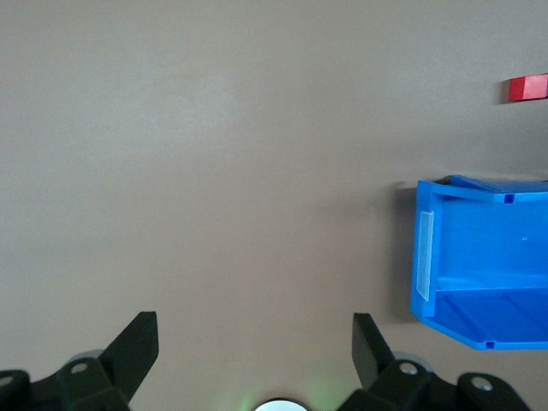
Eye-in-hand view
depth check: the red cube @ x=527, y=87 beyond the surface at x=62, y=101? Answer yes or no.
No.

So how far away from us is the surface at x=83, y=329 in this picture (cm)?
That's 67.3 centimetres.

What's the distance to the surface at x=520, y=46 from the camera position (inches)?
It's roughly 20.2 inches from the lens.

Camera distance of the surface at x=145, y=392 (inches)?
The depth is 27.7 inches.

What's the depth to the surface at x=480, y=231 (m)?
Somewhere near 0.588 metres.

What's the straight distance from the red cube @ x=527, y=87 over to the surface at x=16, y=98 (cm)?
Approximately 82.9 centimetres.

